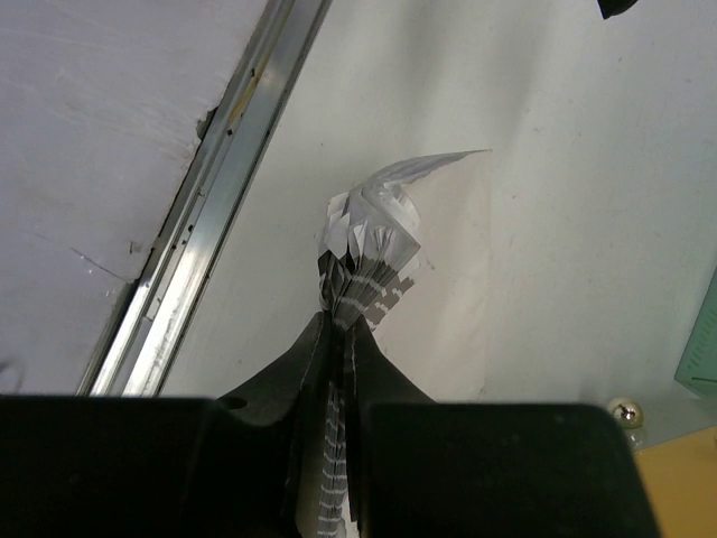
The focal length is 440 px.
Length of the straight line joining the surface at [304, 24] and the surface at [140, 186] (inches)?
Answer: The surface at [304, 24] and the surface at [140, 186] sit about 7.1 in from each other.
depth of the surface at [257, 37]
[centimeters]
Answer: From the lens, the surface at [257, 37] is about 33.2 cm away.
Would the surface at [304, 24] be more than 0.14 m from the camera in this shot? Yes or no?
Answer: yes
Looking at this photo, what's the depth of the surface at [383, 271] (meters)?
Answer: The camera is separated from the surface at [383, 271] by 0.137 m.
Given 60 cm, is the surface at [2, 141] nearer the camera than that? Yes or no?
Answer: yes
